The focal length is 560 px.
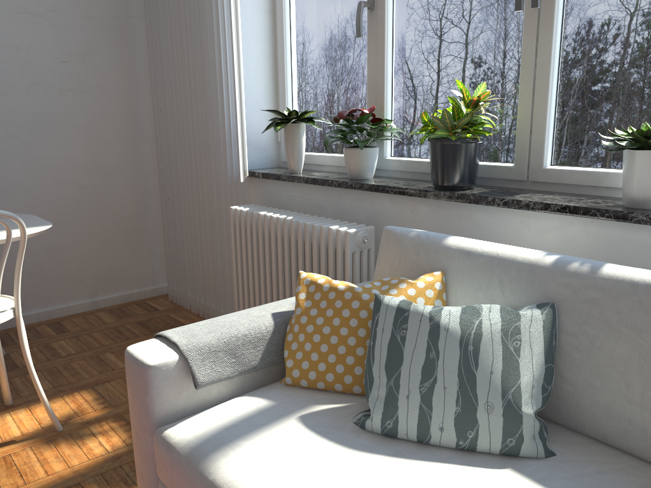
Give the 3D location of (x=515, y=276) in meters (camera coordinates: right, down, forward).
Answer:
(0.49, 0.06, 1.46)

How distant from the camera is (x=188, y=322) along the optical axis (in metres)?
3.42

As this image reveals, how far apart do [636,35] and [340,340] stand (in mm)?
1276

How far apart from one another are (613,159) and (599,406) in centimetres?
90

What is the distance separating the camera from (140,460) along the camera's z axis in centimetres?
153

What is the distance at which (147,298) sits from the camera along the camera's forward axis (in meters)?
3.91

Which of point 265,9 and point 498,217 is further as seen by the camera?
point 265,9

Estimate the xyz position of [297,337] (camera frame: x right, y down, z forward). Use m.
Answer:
(-0.08, 0.24, 1.61)

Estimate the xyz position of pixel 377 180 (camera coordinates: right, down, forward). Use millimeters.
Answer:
(217, -307, 2365)

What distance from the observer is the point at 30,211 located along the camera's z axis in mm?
3359

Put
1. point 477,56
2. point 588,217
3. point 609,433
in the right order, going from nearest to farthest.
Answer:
1. point 609,433
2. point 588,217
3. point 477,56

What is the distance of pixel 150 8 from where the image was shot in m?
3.35

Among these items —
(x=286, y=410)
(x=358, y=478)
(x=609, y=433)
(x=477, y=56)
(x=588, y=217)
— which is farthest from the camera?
(x=477, y=56)

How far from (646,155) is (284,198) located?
65.0 inches

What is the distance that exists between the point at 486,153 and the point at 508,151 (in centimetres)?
9

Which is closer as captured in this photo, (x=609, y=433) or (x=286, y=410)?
(x=609, y=433)

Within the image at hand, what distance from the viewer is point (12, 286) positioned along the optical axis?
336 centimetres

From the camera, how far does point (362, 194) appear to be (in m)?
2.35

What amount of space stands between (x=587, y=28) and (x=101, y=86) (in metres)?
2.82

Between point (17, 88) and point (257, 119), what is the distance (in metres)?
1.43

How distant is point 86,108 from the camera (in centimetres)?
347

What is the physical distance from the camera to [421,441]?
127cm

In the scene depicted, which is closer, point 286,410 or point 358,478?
point 358,478
